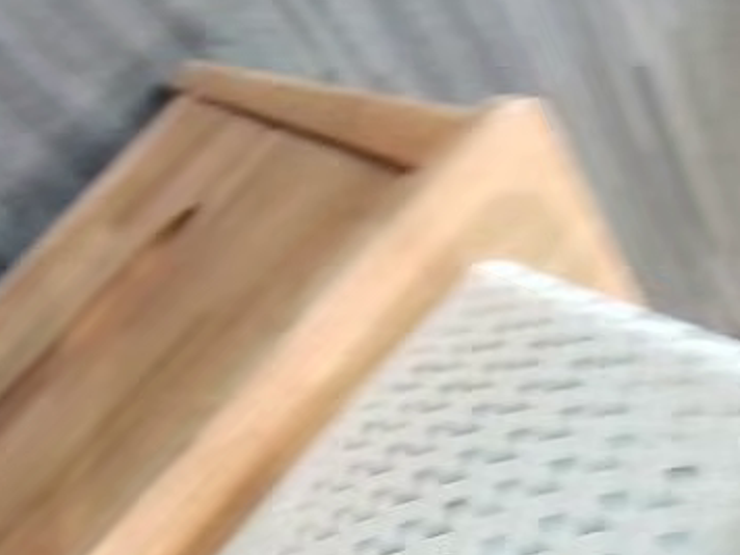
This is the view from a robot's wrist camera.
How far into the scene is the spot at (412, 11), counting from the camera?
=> 82.9 cm
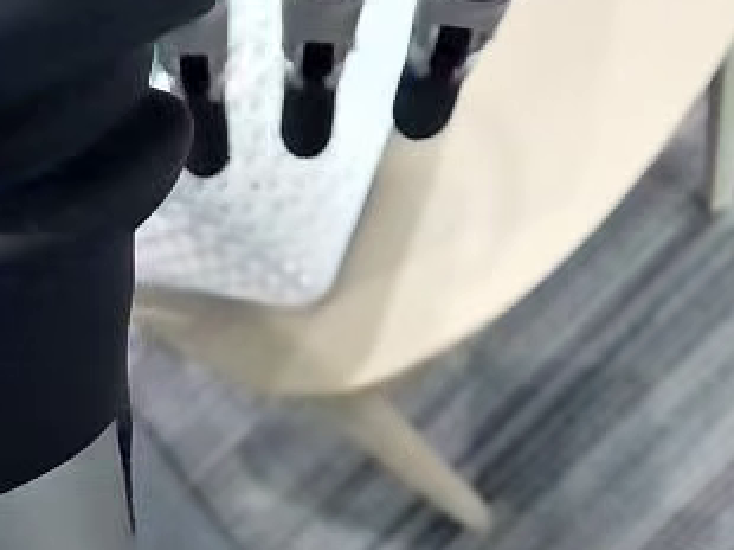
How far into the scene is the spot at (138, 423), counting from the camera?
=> 80.0 cm
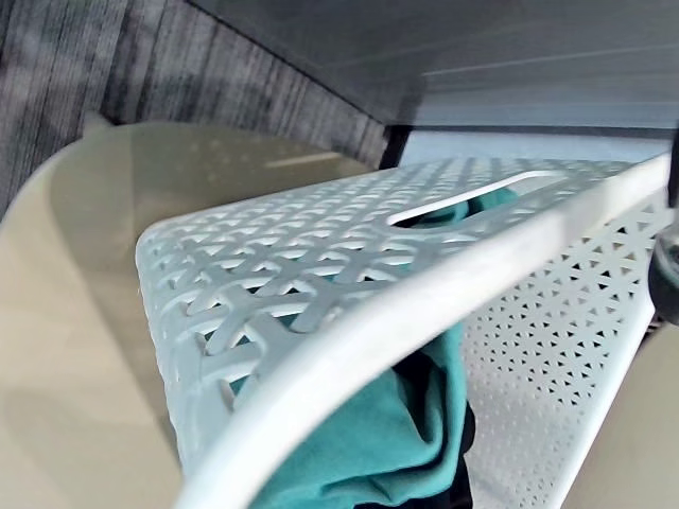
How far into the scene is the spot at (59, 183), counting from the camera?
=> 17.4 cm
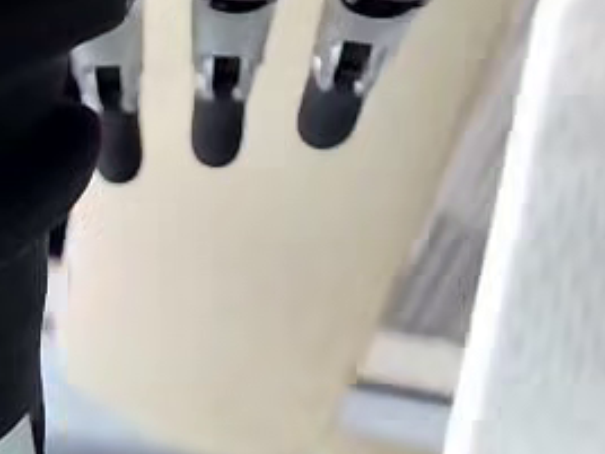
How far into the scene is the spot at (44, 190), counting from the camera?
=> 6.2 cm
